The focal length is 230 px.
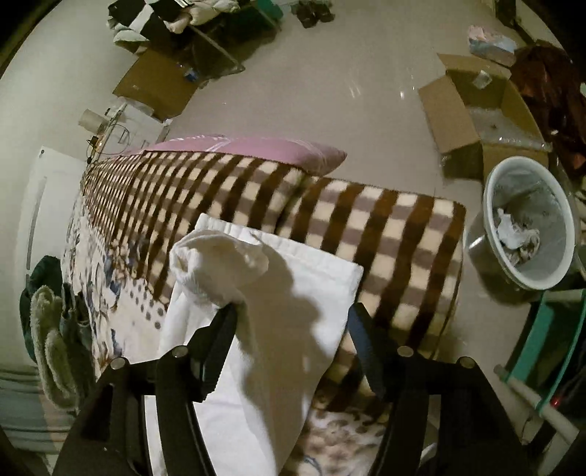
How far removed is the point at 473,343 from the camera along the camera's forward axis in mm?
466

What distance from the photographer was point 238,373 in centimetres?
11.7

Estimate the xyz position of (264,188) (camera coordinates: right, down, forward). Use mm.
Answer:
(-22, -43, 163)

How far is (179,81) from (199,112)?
39.5 cm

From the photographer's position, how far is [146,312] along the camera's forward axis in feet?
0.625

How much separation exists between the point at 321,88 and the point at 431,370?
1115mm

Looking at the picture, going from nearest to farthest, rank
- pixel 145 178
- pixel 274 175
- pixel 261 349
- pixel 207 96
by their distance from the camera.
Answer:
pixel 261 349 → pixel 274 175 → pixel 145 178 → pixel 207 96

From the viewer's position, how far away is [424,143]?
0.638m

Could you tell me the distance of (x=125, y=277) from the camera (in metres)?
0.221

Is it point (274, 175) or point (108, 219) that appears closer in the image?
point (274, 175)

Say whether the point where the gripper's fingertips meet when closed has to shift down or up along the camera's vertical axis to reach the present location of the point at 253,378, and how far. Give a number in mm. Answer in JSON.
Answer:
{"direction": "down", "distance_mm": 38}

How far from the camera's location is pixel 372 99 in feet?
2.454

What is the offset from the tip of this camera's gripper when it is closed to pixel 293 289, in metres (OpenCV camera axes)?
(-0.001, -0.013, 0.001)

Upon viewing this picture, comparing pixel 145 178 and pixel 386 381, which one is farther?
pixel 145 178

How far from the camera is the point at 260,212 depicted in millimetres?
158

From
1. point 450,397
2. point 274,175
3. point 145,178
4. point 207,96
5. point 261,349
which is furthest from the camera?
point 207,96

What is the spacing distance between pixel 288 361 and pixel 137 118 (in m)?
1.727

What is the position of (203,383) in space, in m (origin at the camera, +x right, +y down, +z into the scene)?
(-0.031, 0.047, 0.064)

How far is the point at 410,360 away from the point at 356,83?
108.5 cm

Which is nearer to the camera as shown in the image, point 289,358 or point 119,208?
point 289,358

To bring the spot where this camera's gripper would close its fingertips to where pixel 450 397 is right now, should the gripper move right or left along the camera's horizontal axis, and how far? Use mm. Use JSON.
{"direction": "right", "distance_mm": 48}

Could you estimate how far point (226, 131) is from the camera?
1022mm

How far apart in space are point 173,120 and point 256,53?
2.657 ft

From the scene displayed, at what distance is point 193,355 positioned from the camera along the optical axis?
0.230 feet

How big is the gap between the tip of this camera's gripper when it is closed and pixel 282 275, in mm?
22

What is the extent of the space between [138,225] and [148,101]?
1.663 metres

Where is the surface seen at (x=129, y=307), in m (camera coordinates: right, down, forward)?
(-0.190, 0.069, 0.207)
